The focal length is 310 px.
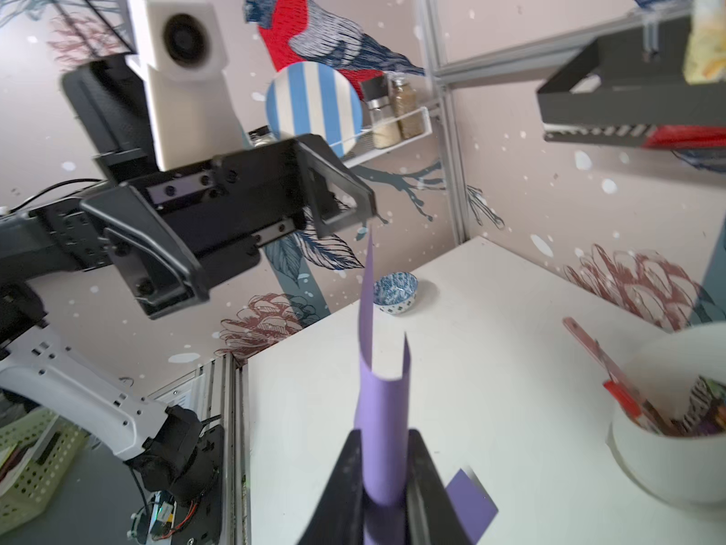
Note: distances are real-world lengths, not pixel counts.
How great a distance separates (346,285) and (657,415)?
67.9 cm

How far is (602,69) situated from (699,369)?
0.359m

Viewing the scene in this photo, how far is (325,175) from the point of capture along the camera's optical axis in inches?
7.74

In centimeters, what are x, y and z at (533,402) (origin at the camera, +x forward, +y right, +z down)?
(45.8, 26.5, 18.7)

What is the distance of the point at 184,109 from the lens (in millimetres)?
176

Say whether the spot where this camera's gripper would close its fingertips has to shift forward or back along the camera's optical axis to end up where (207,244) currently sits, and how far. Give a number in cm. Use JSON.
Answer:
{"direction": "forward", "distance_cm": 10.5}

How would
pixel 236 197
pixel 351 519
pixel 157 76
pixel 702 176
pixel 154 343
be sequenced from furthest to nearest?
pixel 154 343 > pixel 702 176 > pixel 236 197 > pixel 157 76 > pixel 351 519

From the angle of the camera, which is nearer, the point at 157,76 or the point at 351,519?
the point at 351,519

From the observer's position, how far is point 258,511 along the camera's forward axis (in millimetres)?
478

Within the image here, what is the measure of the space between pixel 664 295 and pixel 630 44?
0.369 meters

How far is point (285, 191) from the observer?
22.8 centimetres

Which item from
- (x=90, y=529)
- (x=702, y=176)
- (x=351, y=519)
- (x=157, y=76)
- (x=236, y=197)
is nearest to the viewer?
(x=351, y=519)

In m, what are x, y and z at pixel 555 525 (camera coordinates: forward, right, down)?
(0.343, 0.224, 0.273)

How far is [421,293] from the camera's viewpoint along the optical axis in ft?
2.483

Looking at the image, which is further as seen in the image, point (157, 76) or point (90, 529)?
point (90, 529)

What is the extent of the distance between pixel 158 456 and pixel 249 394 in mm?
236

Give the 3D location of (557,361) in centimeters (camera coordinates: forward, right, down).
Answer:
(49.8, 33.1, 13.9)

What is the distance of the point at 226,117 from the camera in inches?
7.63

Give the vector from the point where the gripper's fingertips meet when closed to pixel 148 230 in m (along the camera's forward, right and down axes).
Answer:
(0.042, -0.099, -0.067)

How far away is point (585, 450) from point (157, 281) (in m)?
0.507

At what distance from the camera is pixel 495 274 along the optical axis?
72.2 centimetres

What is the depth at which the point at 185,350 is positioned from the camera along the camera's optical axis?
79.0 centimetres

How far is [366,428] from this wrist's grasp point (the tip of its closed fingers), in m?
0.030

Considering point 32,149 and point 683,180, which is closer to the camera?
point 683,180

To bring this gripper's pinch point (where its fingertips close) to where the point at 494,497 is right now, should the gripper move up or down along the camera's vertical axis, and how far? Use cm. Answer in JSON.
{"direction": "down", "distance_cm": 21.8}

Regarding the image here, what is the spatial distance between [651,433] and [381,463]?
0.368 m

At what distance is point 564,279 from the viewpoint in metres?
0.636
